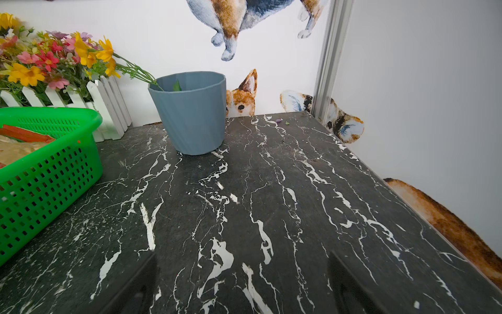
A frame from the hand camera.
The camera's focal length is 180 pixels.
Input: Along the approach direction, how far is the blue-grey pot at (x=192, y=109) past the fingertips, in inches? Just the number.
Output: 8.7
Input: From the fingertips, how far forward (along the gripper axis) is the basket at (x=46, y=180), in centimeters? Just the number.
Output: 12.0
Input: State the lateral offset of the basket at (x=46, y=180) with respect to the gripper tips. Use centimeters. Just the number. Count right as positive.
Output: -24.9
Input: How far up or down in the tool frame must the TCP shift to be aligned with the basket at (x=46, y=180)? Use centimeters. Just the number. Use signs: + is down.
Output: 3.2
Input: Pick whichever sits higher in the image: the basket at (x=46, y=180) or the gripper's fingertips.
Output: the basket at (x=46, y=180)
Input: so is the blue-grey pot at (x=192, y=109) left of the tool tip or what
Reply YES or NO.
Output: YES
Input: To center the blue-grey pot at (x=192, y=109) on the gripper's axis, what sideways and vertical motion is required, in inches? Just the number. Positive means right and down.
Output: [-3.3, -1.1]
